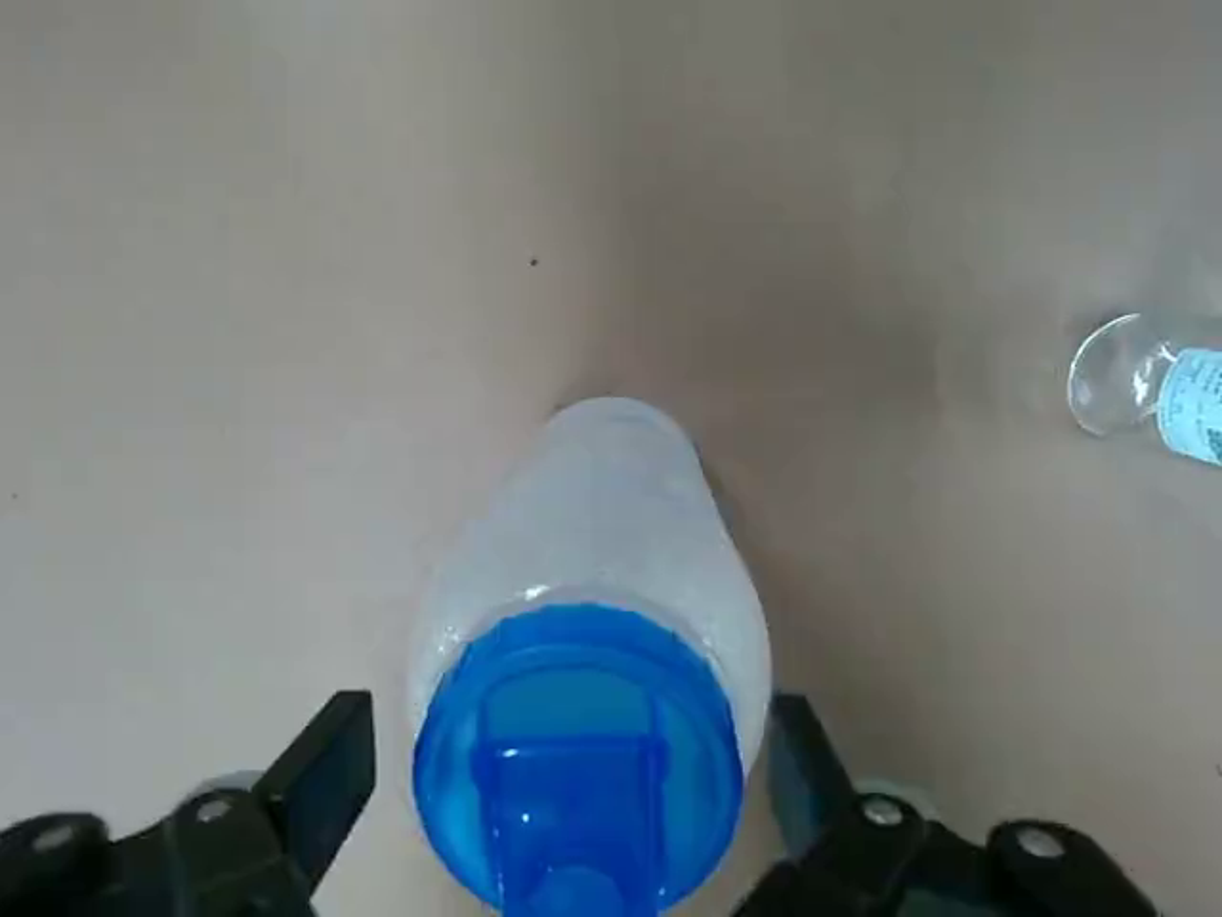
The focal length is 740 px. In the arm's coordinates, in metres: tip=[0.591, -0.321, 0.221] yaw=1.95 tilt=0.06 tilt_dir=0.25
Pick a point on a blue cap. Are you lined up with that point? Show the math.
Blue cap: at (573, 753)
Going straight down, the gripper lands at: (575, 709)
Offset right in the image ~ 0.002 m
Offset up in the image ~ 0.009 m, after correcting for the viewing angle (in raw pixels, the point is below the landing spot)
Image right, in the arm's axes = (cos(yaw), sin(yaw)) = (cos(1.95), sin(1.95)) = (-0.370, 0.929)
Image up, in the arm's axes = (-sin(yaw), cos(yaw)) = (-0.929, -0.370)
Move = offset right * image right + offset up * image up = 0.002 * (-0.370, 0.929) + 0.009 * (-0.929, -0.370) = (-0.009, -0.001) m
Goal = tip + move = (0.591, -0.321) + (-0.009, -0.001) = (0.582, -0.322) m
Distance to move = sqrt((-0.009)**2 + (-0.001)**2) = 0.009 m
Lined up (within 0.02 m)? 0.009 < 0.02, so yes
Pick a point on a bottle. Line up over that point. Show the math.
Bottle: at (596, 545)
Going straight down, the gripper lands at: (575, 709)
Offset right in the image ~ 0.004 m
Offset up in the image ~ 0.032 m
Image right, in the arm's axes = (cos(yaw), sin(yaw)) = (cos(1.95), sin(1.95)) = (-0.370, 0.929)
Image up, in the arm's axes = (-sin(yaw), cos(yaw)) = (-0.929, -0.370)
Move = offset right * image right + offset up * image up = 0.004 * (-0.370, 0.929) + 0.032 * (-0.929, -0.370) = (-0.031, -0.008) m
Goal = tip + move = (0.591, -0.321) + (-0.031, -0.008) = (0.560, -0.329) m
Distance to move = sqrt((-0.031)**2 + (-0.008)**2) = 0.032 m
Lined up already (within 0.02 m)? 0.032 >= 0.02, so no
